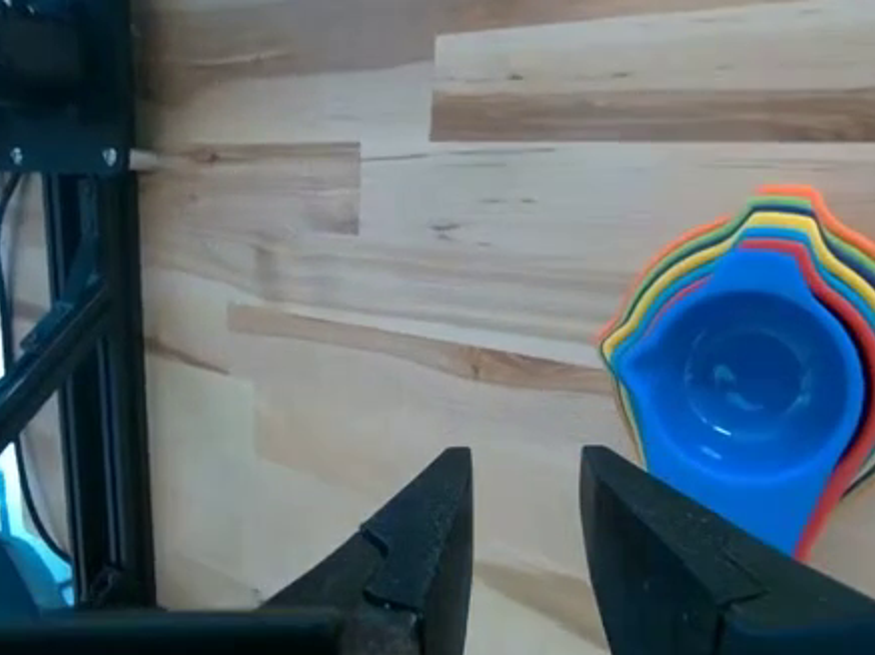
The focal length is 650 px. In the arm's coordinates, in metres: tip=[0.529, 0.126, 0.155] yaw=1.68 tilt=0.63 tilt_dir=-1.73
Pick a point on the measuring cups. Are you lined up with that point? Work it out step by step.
Measuring cups: pixel (769, 391)
Where the gripper would land if lowered straight down: (694, 376)
Offset right in the picture ~ 0.020 m
Offset up in the picture ~ -0.003 m
Picture right, in the arm's axes = (cos(yaw), sin(yaw)) = (cos(1.68), sin(1.68)) = (-0.109, 0.994)
Picture up, in the arm's axes = (-sin(yaw), cos(yaw)) = (-0.994, -0.109)
Move = offset right * picture right + offset up * picture up = 0.020 * (-0.109, 0.994) + (-0.003) * (-0.994, -0.109) = (0.001, 0.020) m
Target = tip + move = (0.529, 0.126) + (0.001, 0.020) = (0.530, 0.146) m
Length of the move = sqrt(0.001**2 + 0.020**2) = 0.02002 m
Lined up (within 0.02 m)? 0.02002 >= 0.02, so no
